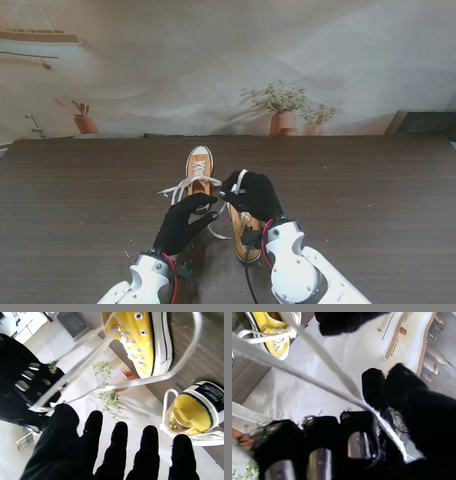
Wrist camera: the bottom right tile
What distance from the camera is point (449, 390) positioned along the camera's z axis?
0.733 meters

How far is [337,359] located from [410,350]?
42.2cm

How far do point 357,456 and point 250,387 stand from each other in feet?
1.337

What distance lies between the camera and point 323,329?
13.6 centimetres

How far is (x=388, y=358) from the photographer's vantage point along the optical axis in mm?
603

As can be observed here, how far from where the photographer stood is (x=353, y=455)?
0.065 meters

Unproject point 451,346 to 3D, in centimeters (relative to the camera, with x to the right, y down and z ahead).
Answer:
(67.4, -30.9, 80.5)

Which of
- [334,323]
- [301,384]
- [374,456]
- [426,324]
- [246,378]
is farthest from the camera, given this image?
[426,324]

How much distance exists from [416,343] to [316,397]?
615 millimetres

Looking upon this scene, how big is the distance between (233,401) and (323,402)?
0.829 ft

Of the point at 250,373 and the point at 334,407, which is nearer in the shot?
the point at 250,373

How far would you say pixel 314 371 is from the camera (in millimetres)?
467

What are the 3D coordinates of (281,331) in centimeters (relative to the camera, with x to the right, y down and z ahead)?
(-10.4, -10.7, 21.1)

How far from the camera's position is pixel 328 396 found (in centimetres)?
47.7

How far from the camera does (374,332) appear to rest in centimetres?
59.0

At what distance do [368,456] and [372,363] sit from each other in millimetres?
548

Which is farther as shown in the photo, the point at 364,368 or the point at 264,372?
the point at 364,368

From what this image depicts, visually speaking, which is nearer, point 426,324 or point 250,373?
point 250,373

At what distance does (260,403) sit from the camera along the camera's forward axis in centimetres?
38.6

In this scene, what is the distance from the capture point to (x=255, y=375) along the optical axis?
35.2 cm

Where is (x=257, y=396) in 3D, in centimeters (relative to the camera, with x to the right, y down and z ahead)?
(-26.6, 0.3, 38.5)

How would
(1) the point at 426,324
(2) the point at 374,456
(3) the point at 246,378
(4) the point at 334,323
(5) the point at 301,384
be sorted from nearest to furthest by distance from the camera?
(2) the point at 374,456
(4) the point at 334,323
(3) the point at 246,378
(5) the point at 301,384
(1) the point at 426,324

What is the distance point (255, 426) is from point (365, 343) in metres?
0.516
